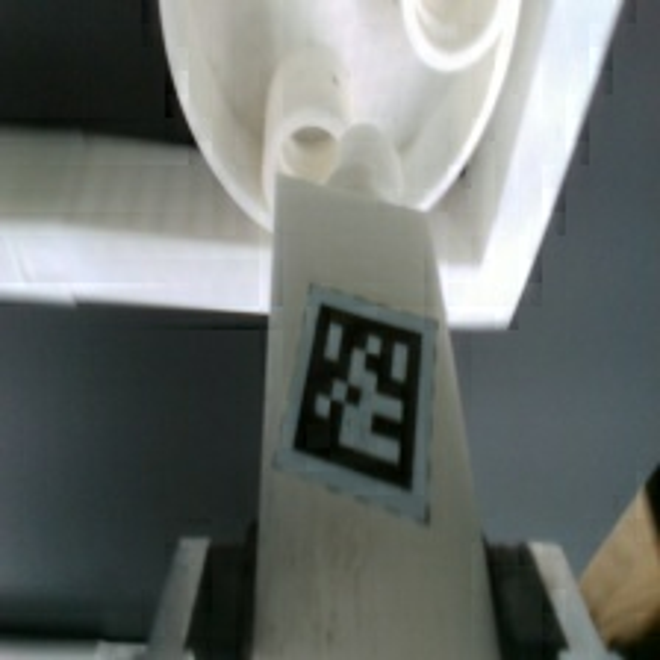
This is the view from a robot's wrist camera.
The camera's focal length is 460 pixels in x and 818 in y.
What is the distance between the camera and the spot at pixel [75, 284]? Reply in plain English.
Approximately 17 cm.
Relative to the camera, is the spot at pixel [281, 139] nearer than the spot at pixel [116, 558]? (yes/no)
Yes.
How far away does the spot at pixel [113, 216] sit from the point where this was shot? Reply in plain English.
17 cm, roughly.
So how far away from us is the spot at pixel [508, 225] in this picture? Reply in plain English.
Around 17 cm.
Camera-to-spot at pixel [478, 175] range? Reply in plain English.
It's about 18 cm away.
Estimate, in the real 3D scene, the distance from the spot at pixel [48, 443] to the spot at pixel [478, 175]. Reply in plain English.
~24 cm
